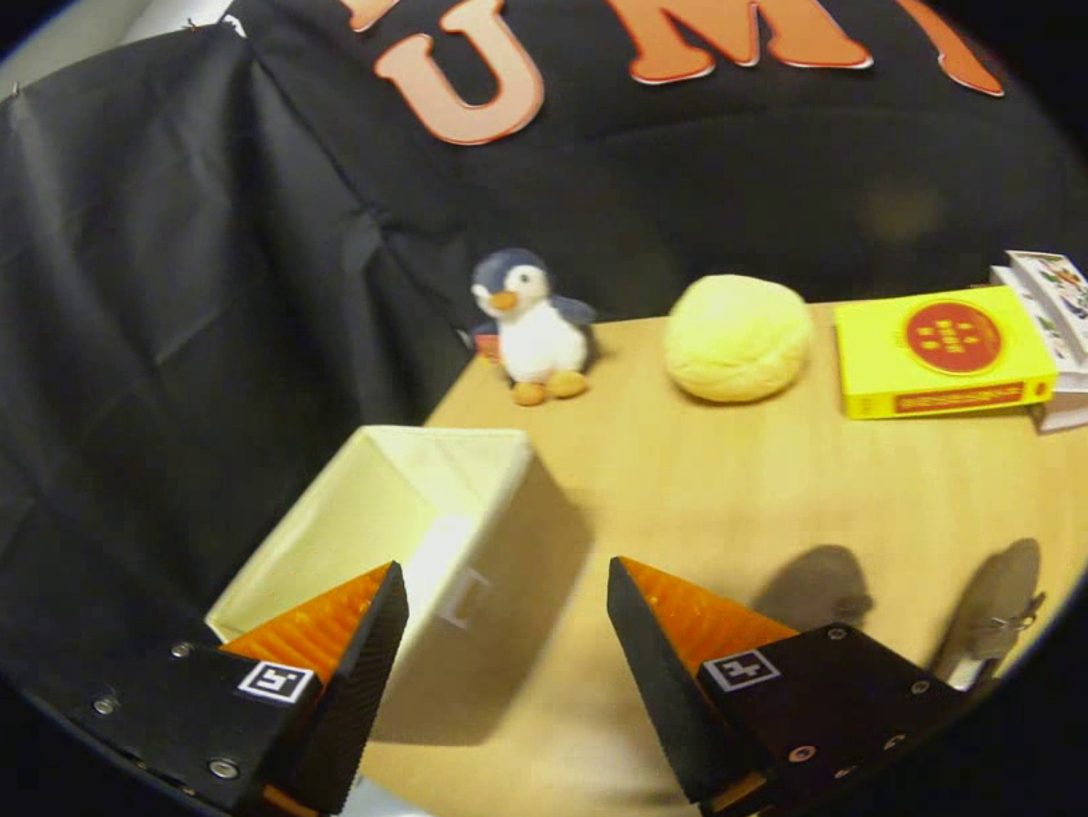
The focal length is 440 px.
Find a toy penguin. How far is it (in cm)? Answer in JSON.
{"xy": [545, 319], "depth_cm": 57.0}
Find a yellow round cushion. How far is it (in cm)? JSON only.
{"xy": [740, 326], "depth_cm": 39.4}
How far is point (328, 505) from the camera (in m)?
0.37
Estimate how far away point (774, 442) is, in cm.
38.1
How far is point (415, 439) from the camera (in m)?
0.37
